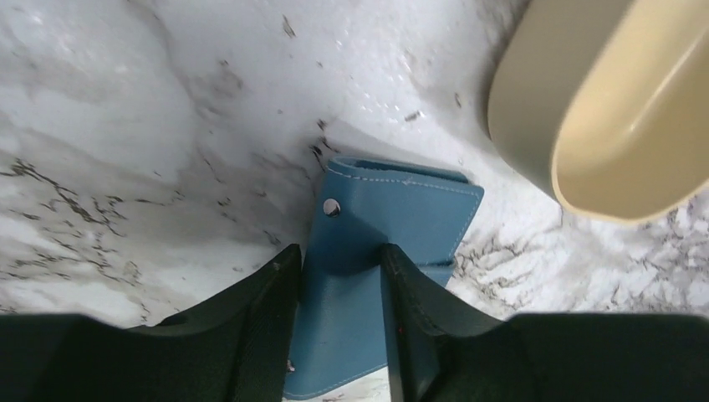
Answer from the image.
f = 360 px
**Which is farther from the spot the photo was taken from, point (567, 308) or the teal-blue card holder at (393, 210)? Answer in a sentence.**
Of point (567, 308) and the teal-blue card holder at (393, 210), the one farther from the camera is point (567, 308).

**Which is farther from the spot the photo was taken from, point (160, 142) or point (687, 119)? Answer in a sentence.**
Of point (160, 142) and point (687, 119), the one farther from the camera is point (687, 119).

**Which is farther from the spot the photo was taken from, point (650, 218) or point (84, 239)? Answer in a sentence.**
Of point (650, 218) and point (84, 239), the one farther from the camera is point (650, 218).

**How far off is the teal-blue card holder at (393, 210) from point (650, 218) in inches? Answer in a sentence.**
The real-world distance between point (650, 218) and the teal-blue card holder at (393, 210) is approximately 4.3 inches.

